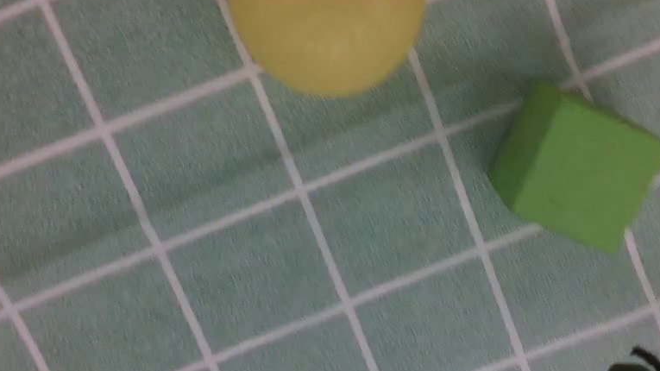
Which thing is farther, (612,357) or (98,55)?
(612,357)

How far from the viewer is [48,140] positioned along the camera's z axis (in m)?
0.239

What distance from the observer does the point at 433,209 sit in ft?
0.824

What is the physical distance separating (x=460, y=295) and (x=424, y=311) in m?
0.013

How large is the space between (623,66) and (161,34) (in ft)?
0.476

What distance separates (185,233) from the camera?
9.68 inches

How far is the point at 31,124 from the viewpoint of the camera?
0.782 ft

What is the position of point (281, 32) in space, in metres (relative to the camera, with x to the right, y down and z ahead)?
(-0.012, -0.038, 0.199)

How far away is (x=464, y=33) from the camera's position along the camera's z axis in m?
0.245

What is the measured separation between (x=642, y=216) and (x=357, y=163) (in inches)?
3.83

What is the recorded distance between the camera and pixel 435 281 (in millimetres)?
254

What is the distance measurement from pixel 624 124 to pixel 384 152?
0.072 meters

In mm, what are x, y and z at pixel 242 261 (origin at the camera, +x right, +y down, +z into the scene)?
(-28, 24, 248)

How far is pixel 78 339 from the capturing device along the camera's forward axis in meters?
0.247

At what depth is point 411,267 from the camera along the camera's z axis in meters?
0.253

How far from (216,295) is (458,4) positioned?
11.9 cm

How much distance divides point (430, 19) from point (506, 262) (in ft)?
0.271

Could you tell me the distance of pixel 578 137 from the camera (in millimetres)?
216

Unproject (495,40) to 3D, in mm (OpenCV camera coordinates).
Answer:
(52, -46, 246)
